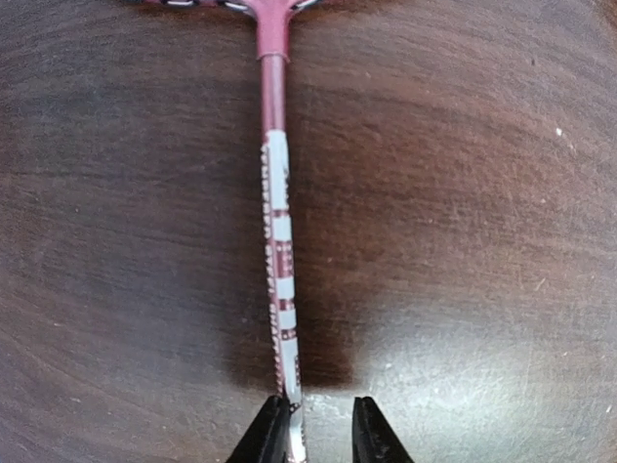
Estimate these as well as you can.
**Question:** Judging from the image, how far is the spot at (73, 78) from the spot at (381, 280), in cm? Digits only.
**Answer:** 13.0

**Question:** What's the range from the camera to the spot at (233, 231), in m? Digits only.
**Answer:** 0.097

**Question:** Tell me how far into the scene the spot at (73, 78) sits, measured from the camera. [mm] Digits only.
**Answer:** 90

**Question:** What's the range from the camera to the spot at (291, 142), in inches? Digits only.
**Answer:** 3.7

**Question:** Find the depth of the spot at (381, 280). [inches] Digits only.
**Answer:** 3.9

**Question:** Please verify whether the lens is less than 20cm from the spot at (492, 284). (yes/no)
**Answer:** yes

